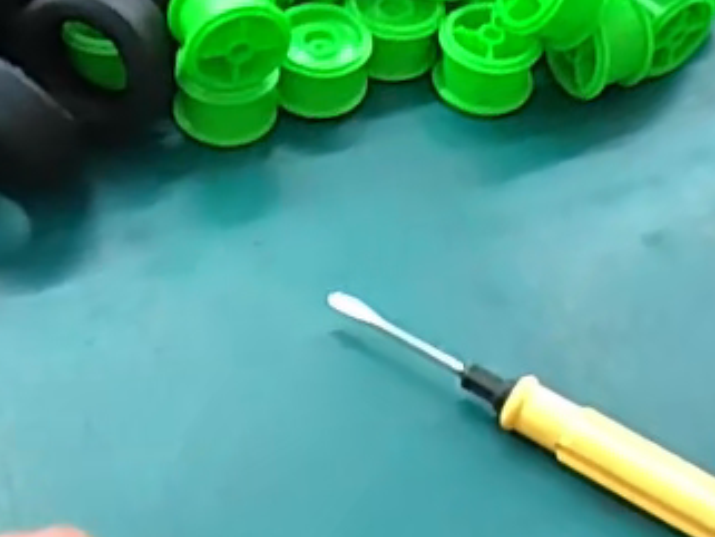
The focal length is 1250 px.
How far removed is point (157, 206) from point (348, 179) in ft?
0.201

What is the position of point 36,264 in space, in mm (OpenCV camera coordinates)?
(-96, -1, 371)

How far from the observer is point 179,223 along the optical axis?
0.383 meters

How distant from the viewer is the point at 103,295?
36.3cm

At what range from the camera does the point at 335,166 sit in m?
0.405

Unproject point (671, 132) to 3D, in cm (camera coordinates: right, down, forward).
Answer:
(10.5, -4.5, 42.8)

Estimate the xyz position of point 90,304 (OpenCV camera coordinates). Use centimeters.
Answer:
(-7.8, 1.0, 36.1)

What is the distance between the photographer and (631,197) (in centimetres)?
40.8

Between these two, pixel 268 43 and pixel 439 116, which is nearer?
pixel 268 43

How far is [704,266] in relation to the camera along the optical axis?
391 millimetres

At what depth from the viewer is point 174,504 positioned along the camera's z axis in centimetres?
32.4

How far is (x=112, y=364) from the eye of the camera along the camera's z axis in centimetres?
34.7

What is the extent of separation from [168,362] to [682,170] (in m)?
0.183

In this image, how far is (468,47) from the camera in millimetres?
417

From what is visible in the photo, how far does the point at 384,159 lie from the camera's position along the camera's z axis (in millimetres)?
407

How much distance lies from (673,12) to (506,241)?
0.102 metres

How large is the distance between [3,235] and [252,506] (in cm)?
12.1

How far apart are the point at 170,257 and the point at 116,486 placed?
0.079 meters

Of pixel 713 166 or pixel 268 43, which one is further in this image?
pixel 713 166

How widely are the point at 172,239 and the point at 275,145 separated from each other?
0.179ft
